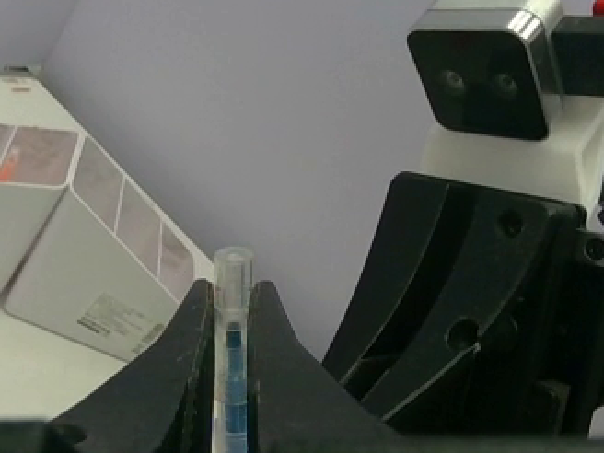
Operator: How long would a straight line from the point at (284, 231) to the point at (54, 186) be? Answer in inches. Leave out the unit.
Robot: 14.4
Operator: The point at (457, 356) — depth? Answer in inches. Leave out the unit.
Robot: 7.3
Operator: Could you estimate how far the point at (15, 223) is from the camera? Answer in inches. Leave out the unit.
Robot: 20.7
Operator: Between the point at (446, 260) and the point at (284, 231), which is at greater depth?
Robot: point at (284, 231)
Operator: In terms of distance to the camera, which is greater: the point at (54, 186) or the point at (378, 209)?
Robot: point at (378, 209)
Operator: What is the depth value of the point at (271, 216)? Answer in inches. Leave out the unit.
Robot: 33.4
